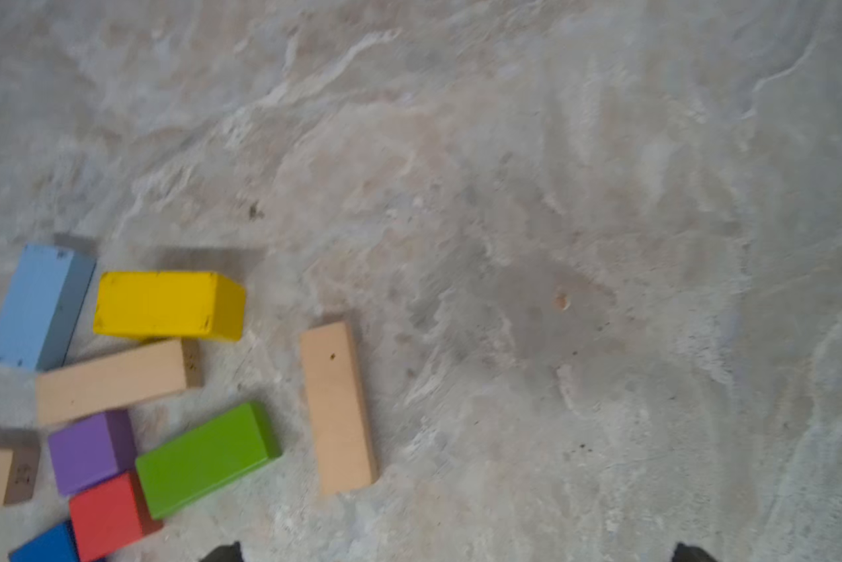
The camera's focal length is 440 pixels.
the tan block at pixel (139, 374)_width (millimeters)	25
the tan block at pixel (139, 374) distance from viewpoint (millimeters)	222
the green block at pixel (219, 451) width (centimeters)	2.9
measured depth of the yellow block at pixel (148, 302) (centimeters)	21.3
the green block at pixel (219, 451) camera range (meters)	0.213
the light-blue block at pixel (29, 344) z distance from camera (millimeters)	225
